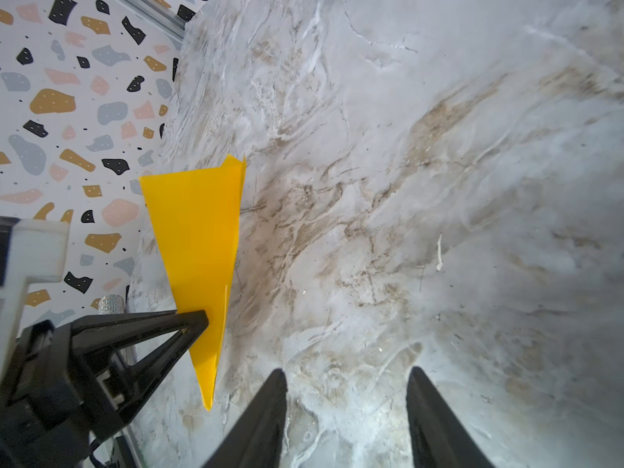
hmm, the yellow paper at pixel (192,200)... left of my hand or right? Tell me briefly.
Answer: The yellow paper? left.
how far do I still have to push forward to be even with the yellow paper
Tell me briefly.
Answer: 117 mm from the fingertips.
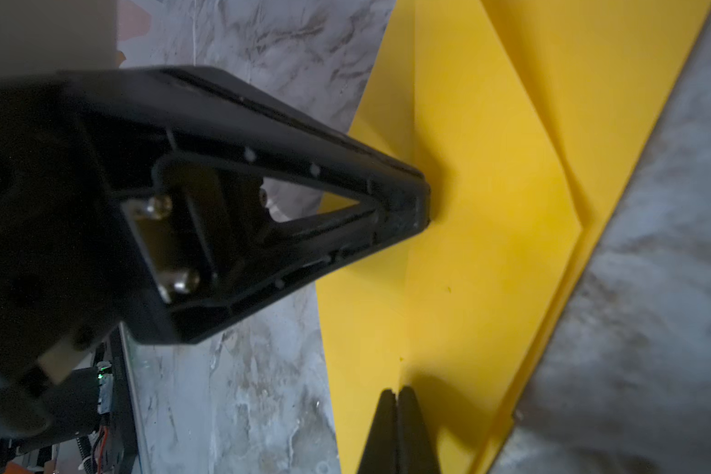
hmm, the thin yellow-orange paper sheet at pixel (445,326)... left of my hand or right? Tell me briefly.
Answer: The thin yellow-orange paper sheet at pixel (445,326)? right.
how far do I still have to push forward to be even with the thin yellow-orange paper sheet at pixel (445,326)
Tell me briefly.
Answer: 6 mm from the fingertips.
